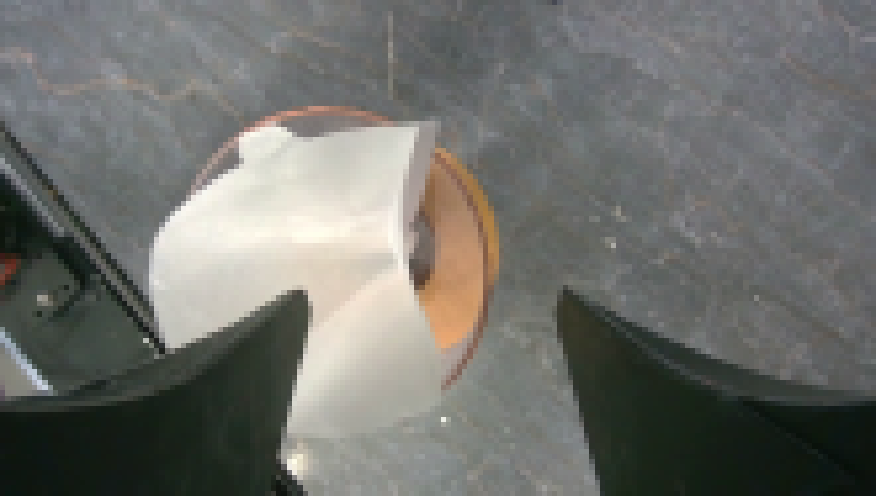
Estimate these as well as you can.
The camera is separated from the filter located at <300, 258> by 5.4 inches.
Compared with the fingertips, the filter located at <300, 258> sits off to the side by 1.6 inches to the left.
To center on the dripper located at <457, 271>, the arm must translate right.
